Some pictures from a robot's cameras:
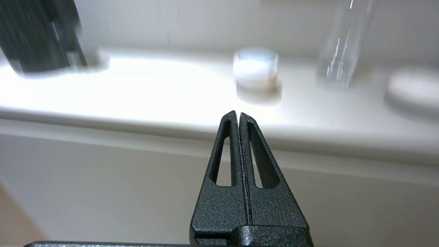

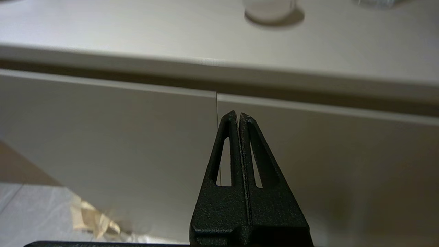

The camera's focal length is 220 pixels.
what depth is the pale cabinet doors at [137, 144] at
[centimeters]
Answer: 37.8 centimeters
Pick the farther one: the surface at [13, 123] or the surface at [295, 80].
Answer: the surface at [13, 123]
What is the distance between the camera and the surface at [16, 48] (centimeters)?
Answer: 26.4 centimeters
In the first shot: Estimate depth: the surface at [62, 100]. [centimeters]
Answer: 40.1 centimeters
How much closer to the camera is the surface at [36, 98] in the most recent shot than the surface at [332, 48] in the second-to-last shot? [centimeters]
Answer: 8.8 centimeters
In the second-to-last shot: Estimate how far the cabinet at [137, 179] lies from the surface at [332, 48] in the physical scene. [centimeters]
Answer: 42.8 centimeters
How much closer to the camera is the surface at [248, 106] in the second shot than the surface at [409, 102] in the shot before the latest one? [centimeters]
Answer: 7.9 centimeters
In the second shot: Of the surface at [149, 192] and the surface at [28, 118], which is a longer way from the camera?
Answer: the surface at [149, 192]
